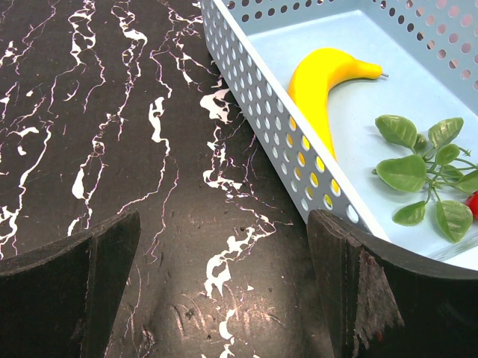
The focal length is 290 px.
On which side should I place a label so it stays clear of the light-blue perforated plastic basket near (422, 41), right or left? Left
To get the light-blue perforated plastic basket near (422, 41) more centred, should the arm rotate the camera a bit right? Yes
